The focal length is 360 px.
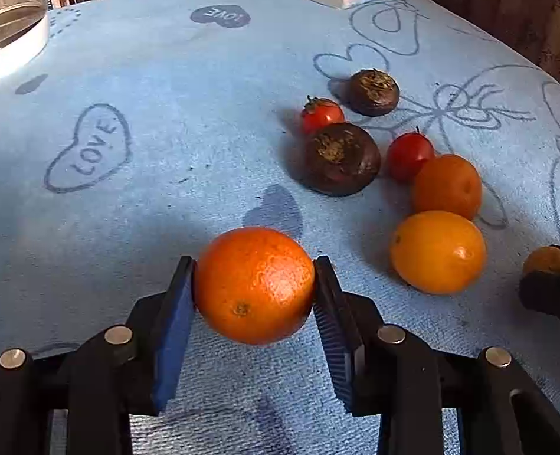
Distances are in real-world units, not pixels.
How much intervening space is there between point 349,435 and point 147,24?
39.3 centimetres

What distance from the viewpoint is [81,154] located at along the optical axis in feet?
0.66

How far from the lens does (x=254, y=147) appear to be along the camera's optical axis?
0.21m

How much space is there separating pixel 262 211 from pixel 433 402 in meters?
0.14

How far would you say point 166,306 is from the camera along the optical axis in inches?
3.66

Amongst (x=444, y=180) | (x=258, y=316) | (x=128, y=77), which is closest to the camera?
(x=258, y=316)

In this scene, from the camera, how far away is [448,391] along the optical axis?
0.237ft

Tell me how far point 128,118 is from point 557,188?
12.33 inches

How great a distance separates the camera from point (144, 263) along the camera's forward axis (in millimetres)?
162

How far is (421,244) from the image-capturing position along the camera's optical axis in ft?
0.47

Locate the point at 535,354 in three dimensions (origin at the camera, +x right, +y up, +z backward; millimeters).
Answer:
(125, -67, -138)

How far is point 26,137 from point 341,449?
0.863ft

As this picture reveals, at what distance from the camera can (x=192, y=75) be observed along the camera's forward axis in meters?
0.26

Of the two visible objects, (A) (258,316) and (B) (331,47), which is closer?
(A) (258,316)

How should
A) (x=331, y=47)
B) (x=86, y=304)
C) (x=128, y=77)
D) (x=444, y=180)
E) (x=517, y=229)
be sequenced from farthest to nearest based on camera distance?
(x=331, y=47)
(x=128, y=77)
(x=517, y=229)
(x=444, y=180)
(x=86, y=304)

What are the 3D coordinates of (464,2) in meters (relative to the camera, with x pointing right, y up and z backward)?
(0.516, 0.577, -0.745)

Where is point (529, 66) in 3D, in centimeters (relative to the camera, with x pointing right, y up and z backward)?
(30.5, 17.6, -32.7)

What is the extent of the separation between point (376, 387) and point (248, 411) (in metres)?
0.07

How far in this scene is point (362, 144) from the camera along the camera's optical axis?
0.18 meters

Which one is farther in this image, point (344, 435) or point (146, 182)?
point (146, 182)

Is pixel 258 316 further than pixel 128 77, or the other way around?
pixel 128 77

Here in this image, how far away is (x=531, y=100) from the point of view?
28.2 cm
